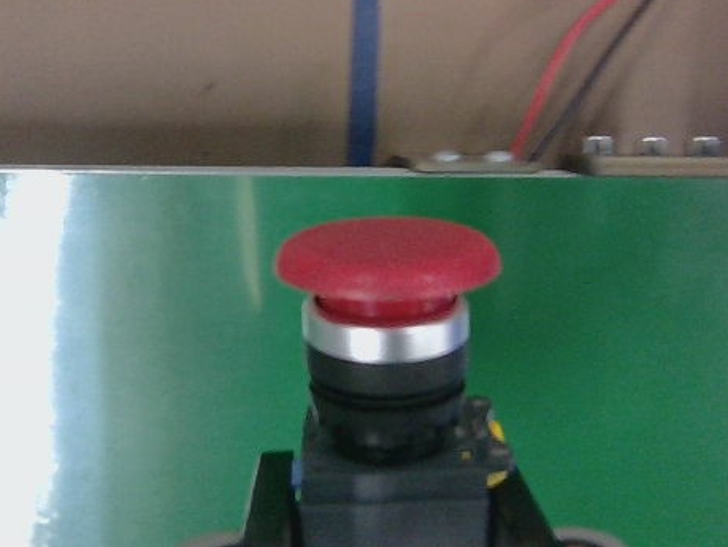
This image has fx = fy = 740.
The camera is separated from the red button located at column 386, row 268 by 0.13 m.
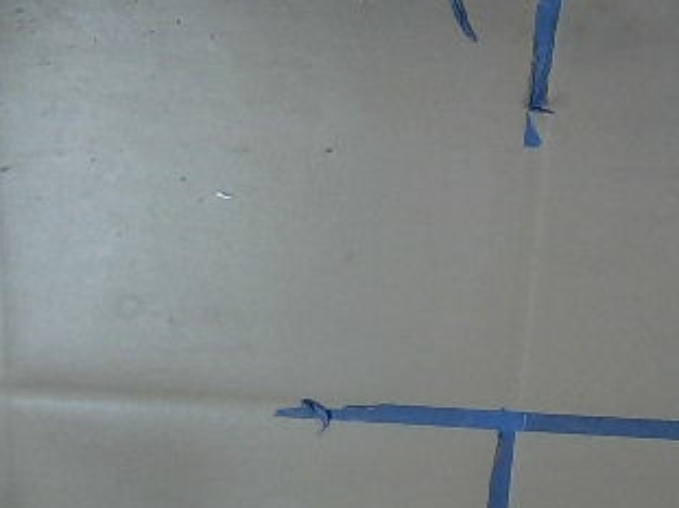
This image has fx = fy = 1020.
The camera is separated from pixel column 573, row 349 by 0.48 m.
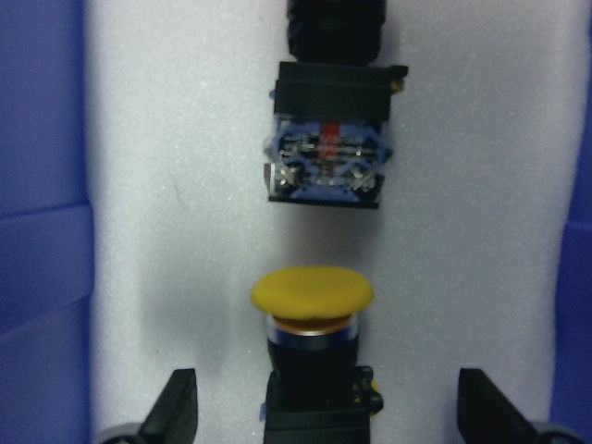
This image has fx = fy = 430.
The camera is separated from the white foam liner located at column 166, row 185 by 0.15 m.
